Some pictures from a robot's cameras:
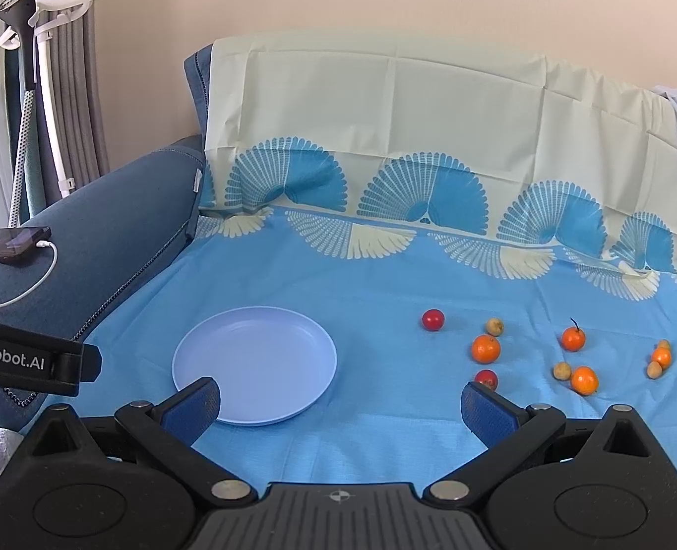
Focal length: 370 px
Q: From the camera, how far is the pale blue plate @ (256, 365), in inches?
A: 17.0
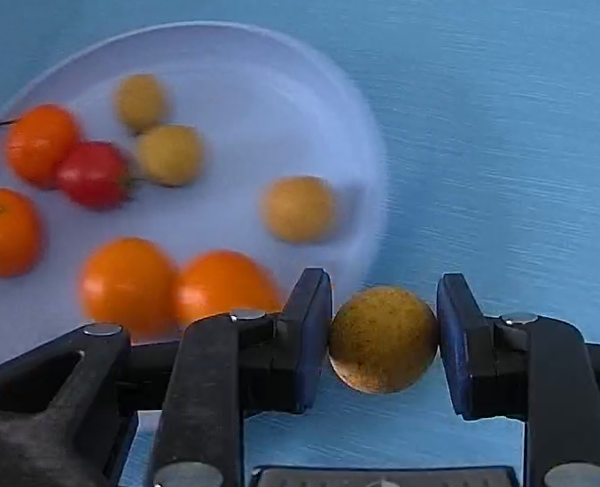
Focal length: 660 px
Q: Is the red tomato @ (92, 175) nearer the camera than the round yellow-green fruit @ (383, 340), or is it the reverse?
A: round yellow-green fruit
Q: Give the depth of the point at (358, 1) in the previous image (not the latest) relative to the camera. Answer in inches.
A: 26.1
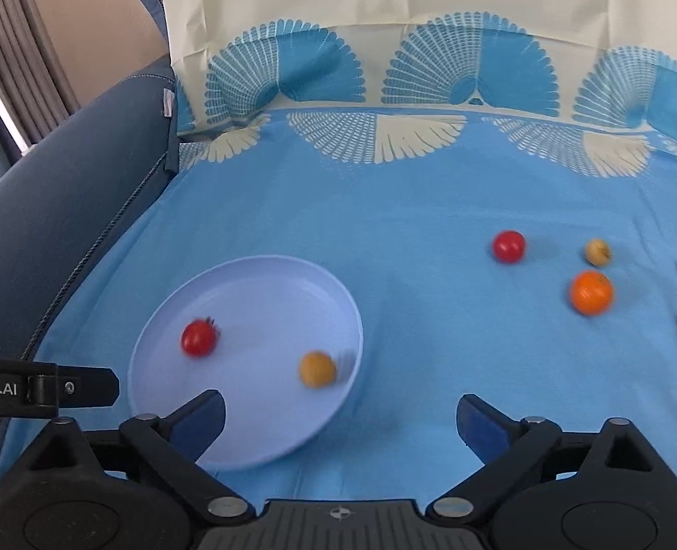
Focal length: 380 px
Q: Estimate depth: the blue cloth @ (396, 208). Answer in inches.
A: 15.7
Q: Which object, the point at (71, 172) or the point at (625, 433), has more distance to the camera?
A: point at (71, 172)
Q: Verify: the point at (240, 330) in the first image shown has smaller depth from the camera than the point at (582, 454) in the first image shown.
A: No.
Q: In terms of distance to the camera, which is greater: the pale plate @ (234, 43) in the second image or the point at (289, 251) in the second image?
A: pale plate @ (234, 43) in the second image
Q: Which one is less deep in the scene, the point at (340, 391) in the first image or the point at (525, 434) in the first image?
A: point at (525, 434) in the first image
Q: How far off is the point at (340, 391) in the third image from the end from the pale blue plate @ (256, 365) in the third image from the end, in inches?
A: 4.2
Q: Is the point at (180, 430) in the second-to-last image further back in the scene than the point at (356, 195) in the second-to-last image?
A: No.
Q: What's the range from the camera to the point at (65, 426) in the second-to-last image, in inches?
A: 2.8
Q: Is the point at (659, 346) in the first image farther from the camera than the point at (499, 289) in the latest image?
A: Yes.
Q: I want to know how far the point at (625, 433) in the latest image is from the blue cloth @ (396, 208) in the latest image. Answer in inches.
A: 13.7
